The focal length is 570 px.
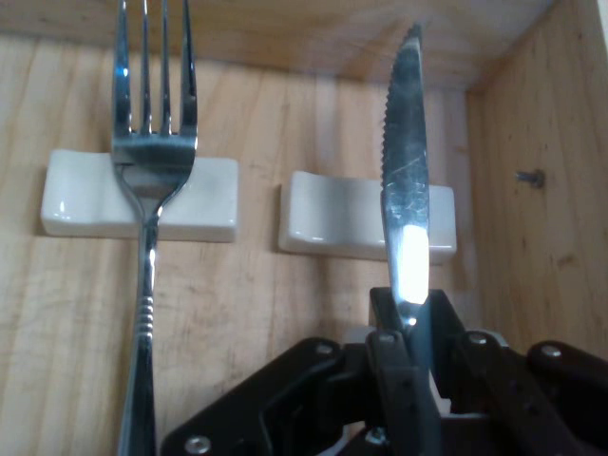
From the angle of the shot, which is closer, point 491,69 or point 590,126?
point 590,126

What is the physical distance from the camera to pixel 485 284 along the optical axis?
0.257 m

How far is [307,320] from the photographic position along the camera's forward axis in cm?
23.6

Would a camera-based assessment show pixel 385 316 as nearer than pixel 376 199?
Yes

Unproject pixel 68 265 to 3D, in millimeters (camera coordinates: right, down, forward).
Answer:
(-93, 15, 227)

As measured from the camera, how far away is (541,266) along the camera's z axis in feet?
0.736

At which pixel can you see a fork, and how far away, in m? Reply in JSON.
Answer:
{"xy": [150, 142], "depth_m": 0.225}

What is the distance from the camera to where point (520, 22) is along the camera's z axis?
24.0 centimetres

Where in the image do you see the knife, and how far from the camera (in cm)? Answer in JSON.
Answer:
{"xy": [407, 190], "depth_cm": 17.5}

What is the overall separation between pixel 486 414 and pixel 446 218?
0.144 meters

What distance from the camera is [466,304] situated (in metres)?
0.255

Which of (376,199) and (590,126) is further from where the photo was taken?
(376,199)

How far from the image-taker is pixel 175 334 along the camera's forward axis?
8.83 inches

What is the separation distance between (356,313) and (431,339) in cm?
8.2

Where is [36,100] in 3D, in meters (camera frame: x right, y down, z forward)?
(-0.116, -0.055, 0.251)

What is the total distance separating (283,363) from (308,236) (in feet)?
0.350

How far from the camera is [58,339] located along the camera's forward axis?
8.55 inches

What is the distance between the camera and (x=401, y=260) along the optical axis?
0.170 metres

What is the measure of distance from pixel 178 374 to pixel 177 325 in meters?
0.019
